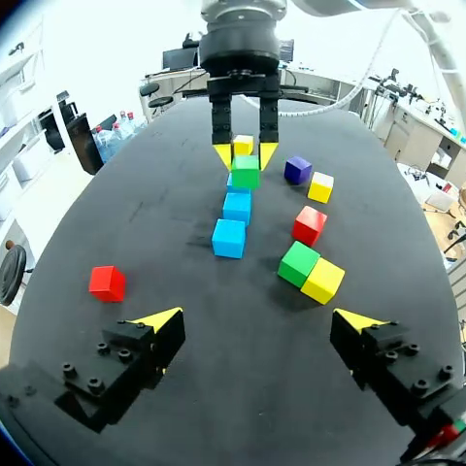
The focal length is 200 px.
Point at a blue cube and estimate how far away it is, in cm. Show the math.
Position in the image: (229, 233)
Edge pixels: (226, 256), (230, 220)
Size in the image = sqrt((230 - 226)**2 + (256 - 220)**2) = 36 px
True size ~ 3.9 cm
Depth = focal length * true size / size in the image = 200 * 3.9 / 36 = 21.7 cm
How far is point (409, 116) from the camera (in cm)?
121.6
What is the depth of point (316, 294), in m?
0.192
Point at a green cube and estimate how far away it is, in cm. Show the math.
Position in the image: (300, 259)
Edge pixels: (287, 280), (307, 246)
Size in the image = sqrt((307 - 287)**2 + (280 - 246)**2) = 39 px
True size ~ 4.1 cm
Depth = focal length * true size / size in the image = 200 * 4.1 / 39 = 21.0 cm
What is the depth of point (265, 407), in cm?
13.4
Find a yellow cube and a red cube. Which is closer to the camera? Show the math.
Yellow cube: at (323, 281), depth ~ 18.3 cm
Red cube: at (311, 220), depth ~ 22.7 cm
Comparison: 18.3 < 22.7
Closer to the camera: yellow cube
